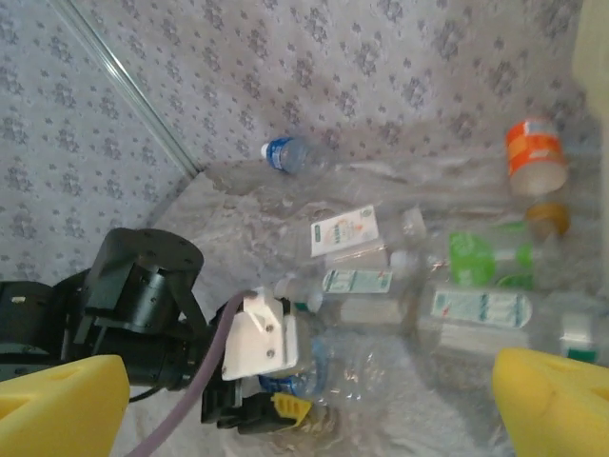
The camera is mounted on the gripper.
I want the one farther from the camera, point 402,226 or point 589,15. Point 402,226.
Give me the direct distance from point 381,242 to point 589,15. 28.7 cm.
What is the true 3D distance from point 402,226 to point 556,18? 28.2 cm.
the depth at point 295,420? 33.9 cm.
How far apart are point 295,420 and point 344,224 in real space, point to point? 23.7 cm.
